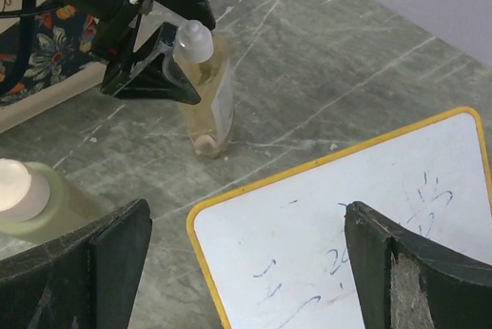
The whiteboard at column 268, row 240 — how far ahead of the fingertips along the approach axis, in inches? 3.0
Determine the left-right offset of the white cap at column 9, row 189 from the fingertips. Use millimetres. left: 204
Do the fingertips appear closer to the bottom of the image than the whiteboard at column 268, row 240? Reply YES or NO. NO
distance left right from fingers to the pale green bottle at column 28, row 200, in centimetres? left: 19.1
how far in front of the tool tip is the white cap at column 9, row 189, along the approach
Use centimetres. 9.3
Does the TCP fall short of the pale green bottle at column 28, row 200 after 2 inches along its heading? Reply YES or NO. YES
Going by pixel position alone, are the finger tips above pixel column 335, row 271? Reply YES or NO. YES
